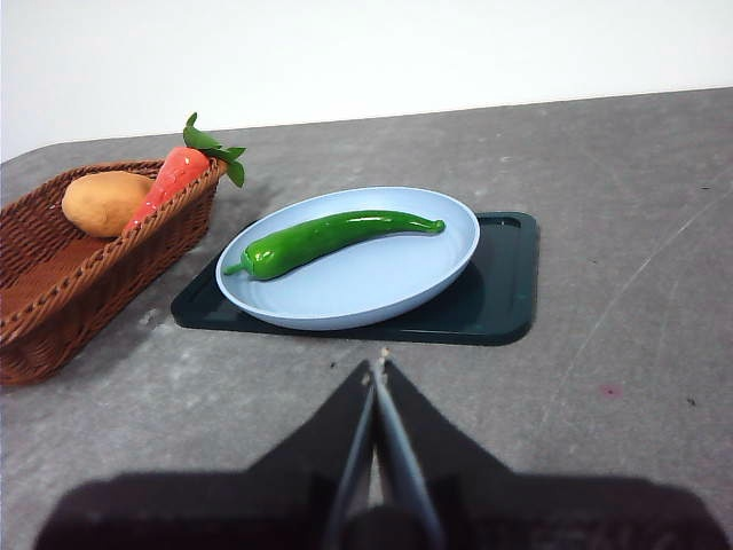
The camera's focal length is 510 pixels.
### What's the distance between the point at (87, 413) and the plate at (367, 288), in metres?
About 0.196m.

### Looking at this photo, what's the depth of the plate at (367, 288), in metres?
About 0.378m.

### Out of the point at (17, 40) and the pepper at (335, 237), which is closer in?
The pepper at (335, 237).

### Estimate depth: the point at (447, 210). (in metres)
About 0.424m.

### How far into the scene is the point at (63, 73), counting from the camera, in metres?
About 0.834m.

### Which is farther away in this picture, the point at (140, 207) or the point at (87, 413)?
The point at (140, 207).

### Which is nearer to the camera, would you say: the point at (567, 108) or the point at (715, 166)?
The point at (715, 166).

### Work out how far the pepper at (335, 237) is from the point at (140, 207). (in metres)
About 0.179m.

